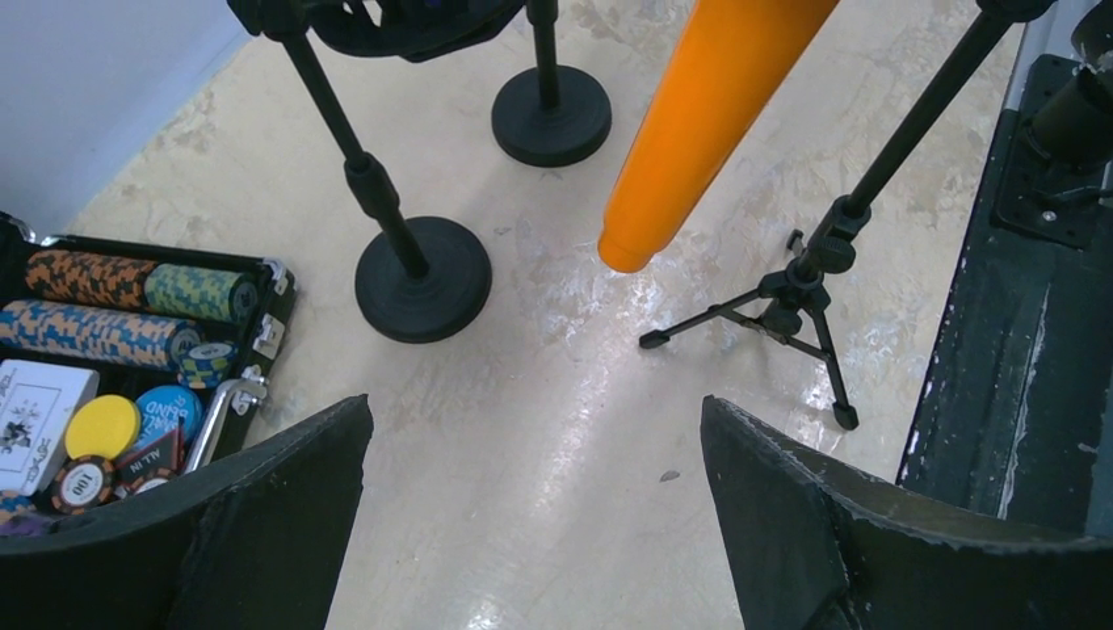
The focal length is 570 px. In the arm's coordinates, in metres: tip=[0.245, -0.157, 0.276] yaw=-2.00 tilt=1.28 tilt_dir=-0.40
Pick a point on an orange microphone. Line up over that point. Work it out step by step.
Orange microphone: pixel (685, 160)
Going straight down, the gripper lands at: (578, 518)
Offset right in the picture ≈ 0.048 m
Offset up in the picture ≈ 0.088 m
Picture right, in the arm's axes = (cos(yaw), sin(yaw)) = (cos(-2.00), sin(-2.00)) = (-0.416, -0.909)
Picture up, in the arm's axes = (-sin(yaw), cos(yaw)) = (0.909, -0.416)
Move = offset right * picture right + offset up * picture up = 0.048 * (-0.416, -0.909) + 0.088 * (0.909, -0.416) = (0.060, -0.080) m
Target = tip + move = (0.245, -0.157) + (0.060, -0.080) = (0.305, -0.237) m
Length of the move = sqrt(0.060^2 + (-0.080)^2) = 0.100 m
Lined up before moving (within 0.02 m)? 0.100 >= 0.02, so no
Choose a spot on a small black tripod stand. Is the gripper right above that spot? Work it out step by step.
Small black tripod stand: pixel (790, 288)
Going straight down, the gripper lands at: (578, 518)
Offset right in the picture ≈ 0.134 m
Offset up in the picture ≈ 0.124 m
Picture right, in the arm's axes = (cos(yaw), sin(yaw)) = (cos(-2.00), sin(-2.00)) = (-0.416, -0.909)
Picture up, in the arm's axes = (-sin(yaw), cos(yaw)) = (0.909, -0.416)
Move = offset right * picture right + offset up * picture up = 0.134 * (-0.416, -0.909) + 0.124 * (0.909, -0.416) = (0.057, -0.173) m
Target = tip + move = (0.245, -0.157) + (0.057, -0.173) = (0.302, -0.330) m
Length of the move = sqrt(0.057^2 + (-0.173)^2) = 0.182 m
Lined up (within 0.02 m)? 0.182 >= 0.02, so no
